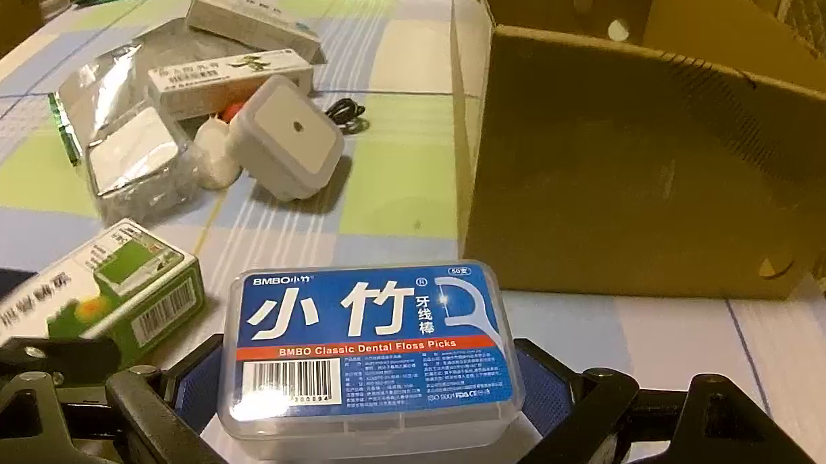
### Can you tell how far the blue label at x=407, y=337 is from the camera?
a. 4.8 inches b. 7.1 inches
a. 4.8 inches

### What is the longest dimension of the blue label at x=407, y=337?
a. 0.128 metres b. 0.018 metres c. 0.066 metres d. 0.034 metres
c. 0.066 metres

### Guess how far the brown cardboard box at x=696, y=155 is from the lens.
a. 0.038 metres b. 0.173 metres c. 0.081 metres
b. 0.173 metres

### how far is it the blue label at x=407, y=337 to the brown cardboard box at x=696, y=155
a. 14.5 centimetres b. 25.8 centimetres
a. 14.5 centimetres

